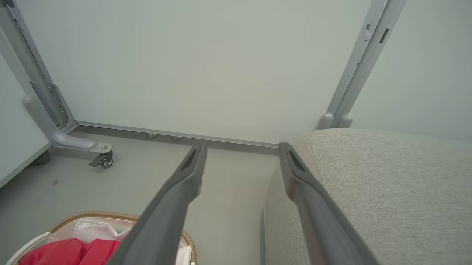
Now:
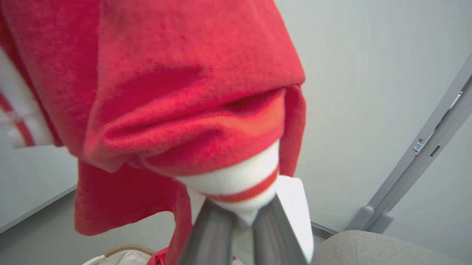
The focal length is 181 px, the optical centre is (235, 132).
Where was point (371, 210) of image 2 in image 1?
[330, 117]
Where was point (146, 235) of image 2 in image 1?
[111, 203]
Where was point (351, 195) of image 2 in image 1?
[309, 107]
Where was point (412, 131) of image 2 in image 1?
[359, 18]
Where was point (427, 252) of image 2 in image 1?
[383, 132]
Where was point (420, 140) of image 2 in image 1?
[368, 27]
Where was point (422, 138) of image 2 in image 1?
[369, 24]
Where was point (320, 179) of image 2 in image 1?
[277, 98]
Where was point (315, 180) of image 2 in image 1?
[272, 101]
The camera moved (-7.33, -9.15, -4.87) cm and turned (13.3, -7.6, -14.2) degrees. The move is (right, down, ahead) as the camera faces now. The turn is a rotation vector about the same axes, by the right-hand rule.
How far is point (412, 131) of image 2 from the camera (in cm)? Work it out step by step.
In image 1: (359, 18)
Lens distortion: too large to triangulate
Depth by eye: about 48.7 cm
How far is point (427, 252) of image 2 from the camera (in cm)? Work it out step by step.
In image 1: (383, 132)
Lens distortion: too large to triangulate
Depth by eye: about 32.7 cm
